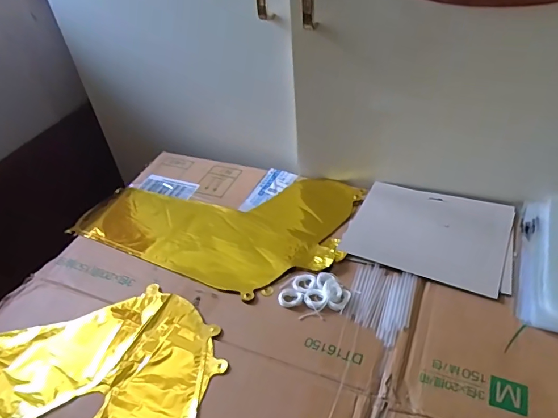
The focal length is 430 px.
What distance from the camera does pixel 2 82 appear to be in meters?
0.939

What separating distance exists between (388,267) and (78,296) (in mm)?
407

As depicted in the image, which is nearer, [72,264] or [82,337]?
[82,337]

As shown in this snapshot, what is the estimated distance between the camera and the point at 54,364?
466mm

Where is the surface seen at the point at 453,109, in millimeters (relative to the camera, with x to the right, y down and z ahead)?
(260, -144, 676)

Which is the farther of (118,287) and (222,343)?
(118,287)

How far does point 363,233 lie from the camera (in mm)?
589

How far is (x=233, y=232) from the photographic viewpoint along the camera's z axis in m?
0.614

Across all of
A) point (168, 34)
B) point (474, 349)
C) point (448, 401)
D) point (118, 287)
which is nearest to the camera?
point (448, 401)

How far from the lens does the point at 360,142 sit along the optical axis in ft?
2.281

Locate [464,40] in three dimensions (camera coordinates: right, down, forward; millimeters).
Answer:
(259, -231, 646)

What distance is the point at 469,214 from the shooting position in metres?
0.611

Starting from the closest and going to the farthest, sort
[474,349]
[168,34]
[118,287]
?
[474,349] → [118,287] → [168,34]

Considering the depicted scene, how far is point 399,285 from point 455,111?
0.306 meters

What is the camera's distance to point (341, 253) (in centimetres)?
56.0

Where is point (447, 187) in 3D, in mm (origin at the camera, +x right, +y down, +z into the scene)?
(261, -29, 692)

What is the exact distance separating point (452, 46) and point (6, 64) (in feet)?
2.883

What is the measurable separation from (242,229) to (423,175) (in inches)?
11.95

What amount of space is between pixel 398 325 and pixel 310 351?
102 mm

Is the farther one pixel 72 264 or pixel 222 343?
pixel 72 264

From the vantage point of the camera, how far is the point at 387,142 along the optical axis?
0.696m

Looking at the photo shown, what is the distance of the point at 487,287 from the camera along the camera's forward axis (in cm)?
50.6

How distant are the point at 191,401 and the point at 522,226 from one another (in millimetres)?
473
